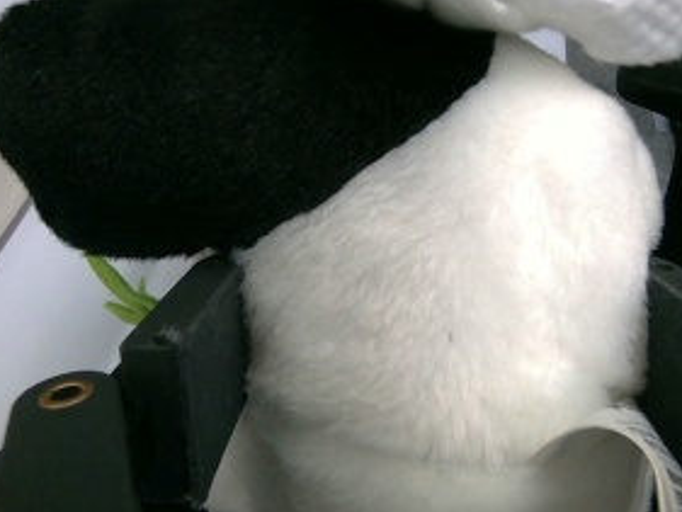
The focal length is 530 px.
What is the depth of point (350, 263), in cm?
8.0
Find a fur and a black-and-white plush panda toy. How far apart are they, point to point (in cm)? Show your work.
Fur: at (445, 292), depth ≈ 7.9 cm
Black-and-white plush panda toy: at (331, 132), depth ≈ 7.8 cm
Gap in the image plane ≈ 2.9 cm
Depth gap = 7.9 - 7.8 = 0.1 cm
Total distance = √(gap in the image plane² + depth gap²) = √(2.9² + 0.1²) = 2.9 cm
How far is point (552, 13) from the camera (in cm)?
8.3
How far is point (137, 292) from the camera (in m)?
0.28
